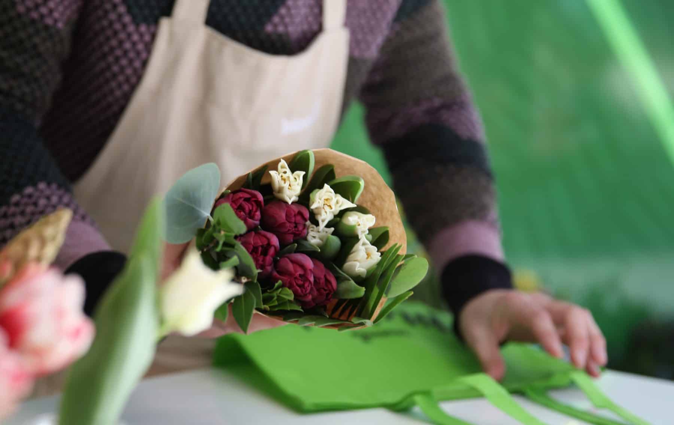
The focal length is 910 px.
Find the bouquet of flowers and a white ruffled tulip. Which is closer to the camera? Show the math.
Bouquet of flowers: pixel (300, 240), depth ≈ 88.0 cm
White ruffled tulip: pixel (195, 296), depth ≈ 59.4 cm
Compare the depths: 59.4 < 88.0
Closer to the camera: white ruffled tulip
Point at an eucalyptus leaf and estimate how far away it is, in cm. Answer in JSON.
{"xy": [190, 203], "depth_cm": 78.2}
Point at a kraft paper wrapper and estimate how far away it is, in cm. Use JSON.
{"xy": [367, 200], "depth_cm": 97.0}
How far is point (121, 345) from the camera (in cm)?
58.5
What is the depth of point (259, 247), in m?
0.83
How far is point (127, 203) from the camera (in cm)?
139.1
